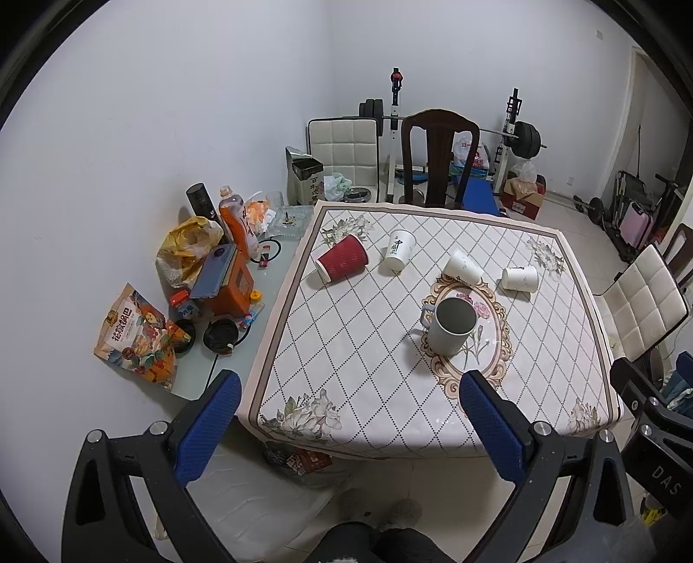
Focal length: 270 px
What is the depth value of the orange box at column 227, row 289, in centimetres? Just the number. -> 52.9
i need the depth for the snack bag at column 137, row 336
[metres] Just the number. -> 0.421
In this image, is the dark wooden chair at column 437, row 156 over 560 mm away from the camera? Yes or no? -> yes
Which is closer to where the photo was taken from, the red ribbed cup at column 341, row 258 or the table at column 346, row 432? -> table
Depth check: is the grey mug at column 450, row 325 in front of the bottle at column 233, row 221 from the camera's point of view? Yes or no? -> yes
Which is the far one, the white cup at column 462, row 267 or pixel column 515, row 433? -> white cup at column 462, row 267
